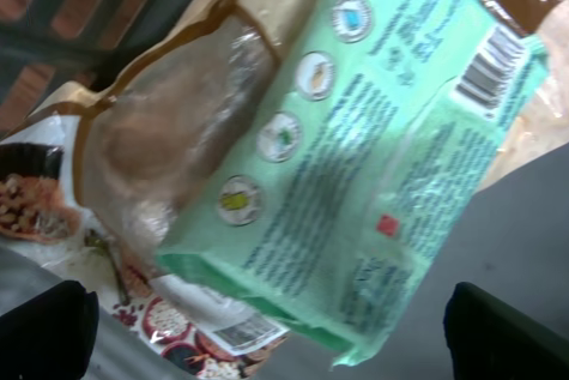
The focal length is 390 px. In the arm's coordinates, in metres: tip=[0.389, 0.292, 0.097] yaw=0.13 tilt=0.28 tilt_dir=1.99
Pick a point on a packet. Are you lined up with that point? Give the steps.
Packet: at (313, 229)
Spot straight below the gripper: (255, 292)
Gap right in the image ~ 0.014 m
Gap up in the image ~ 0.015 m
Image right, in the arm's axes = (cos(yaw), sin(yaw)) = (cos(0.13), sin(0.13)) = (0.992, 0.130)
Image up, in the arm's axes = (-sin(yaw), cos(yaw)) = (-0.130, 0.992)
Move = gap right * image right + gap up * image up = 0.014 * (0.992, 0.130) + 0.015 * (-0.130, 0.992) = (0.012, 0.017) m
Goal = tip + move = (0.389, 0.292) + (0.012, 0.017) = (0.401, 0.309) m
Distance to move = sqrt(0.012**2 + 0.017**2) = 0.021 m
Lined up (within 0.02 m)? 0.021 >= 0.02, so no
